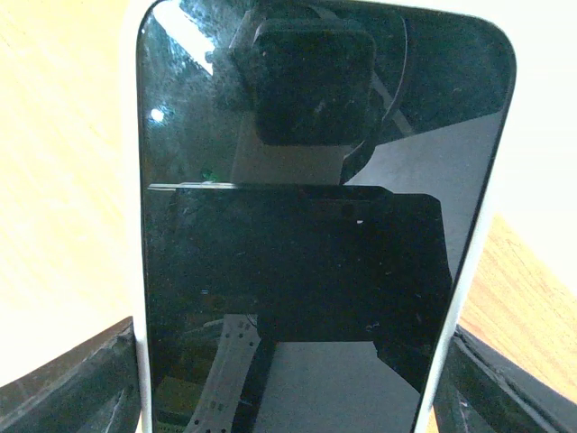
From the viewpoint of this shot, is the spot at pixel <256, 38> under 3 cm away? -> No.
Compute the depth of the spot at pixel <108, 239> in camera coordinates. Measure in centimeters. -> 33.5 cm.
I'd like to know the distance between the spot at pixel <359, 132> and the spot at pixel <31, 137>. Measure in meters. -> 0.399 m.
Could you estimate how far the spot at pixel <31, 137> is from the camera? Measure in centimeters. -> 35.2 cm.
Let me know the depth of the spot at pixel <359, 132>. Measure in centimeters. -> 6.7 cm.
